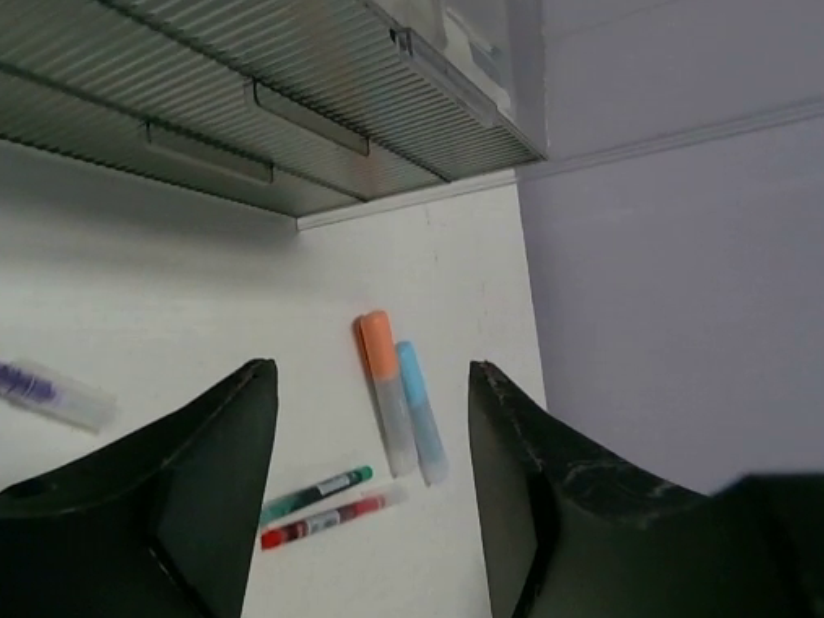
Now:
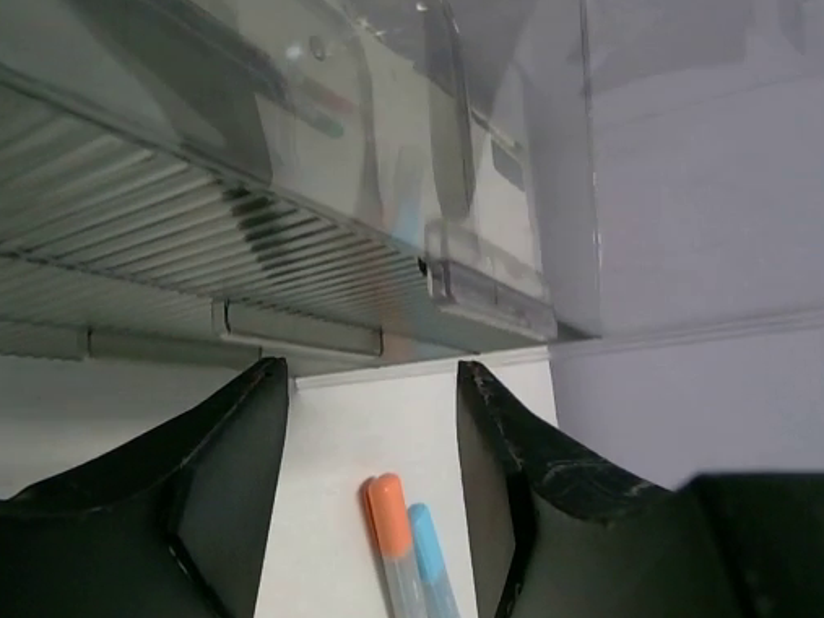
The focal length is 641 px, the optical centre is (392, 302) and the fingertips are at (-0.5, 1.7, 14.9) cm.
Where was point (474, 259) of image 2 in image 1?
[435, 36]
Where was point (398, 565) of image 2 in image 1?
[387, 385]
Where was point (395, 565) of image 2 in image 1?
[384, 384]
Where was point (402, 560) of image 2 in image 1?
[390, 381]
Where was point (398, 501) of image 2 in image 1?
[387, 334]
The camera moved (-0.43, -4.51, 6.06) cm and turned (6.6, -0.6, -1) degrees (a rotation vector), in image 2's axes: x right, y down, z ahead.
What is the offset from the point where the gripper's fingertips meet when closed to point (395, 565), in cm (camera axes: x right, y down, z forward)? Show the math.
Match in image 1: (384, 384)
Lens distortion: small
Without the rotation = (384, 384) rotated by (-6.6, 0.6, 1) degrees = (389, 460)
Disparity in y = 460 - 565 = -105 px
Pixels from centre = 460 - 302 = 158 px
Depth = (focal length * move down - pixels from centre * move ahead) / disparity = (641 * (-4.51) - 158 * 6.06) / (-105) = (-2890.91 - 957.48) / (-105) = -3848.39 / (-105) = 36.7 cm
Right of the camera = (x - centre x) * depth / focal length = (395 - 392) * 36.7 / 641 = 0.2 cm
Down from the camera = (y - centre y) * depth / focal length = (565 - 302) * 36.7 / 641 = 15.1 cm
From the fingertips = (right, down, depth) - fingertips = (0.2, 15.1, 36.7) - (-0.5, 1.7, 14.9) = (0.7, 13.4, 21.8) cm
Between the fingers? no
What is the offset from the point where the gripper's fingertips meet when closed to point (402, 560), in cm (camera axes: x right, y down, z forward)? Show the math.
Match in image 1: (390, 381)
Lens distortion: small
Without the rotation = (390, 381) rotated by (-6.6, 0.6, 1) degrees = (395, 457)
Disparity in y = 457 - 560 = -103 px
Pixels from centre = 457 - 302 = 155 px
Depth = (focal length * move down - pixels from centre * move ahead) / disparity = (641 * (-4.51) - 155 * 6.06) / (-103) = (-2890.91 - 939.3) / (-103) = -3830.21 / (-103) = 37.2 cm
Right of the camera = (x - centre x) * depth / focal length = (402 - 392) * 37.2 / 641 = 0.6 cm
Down from the camera = (y - centre y) * depth / focal length = (560 - 302) * 37.2 / 641 = 15.0 cm
From the fingertips = (right, down, depth) - fingertips = (0.6, 15.0, 37.2) - (-0.5, 1.7, 14.9) = (1.1, 13.3, 22.3) cm
Between the fingers? no
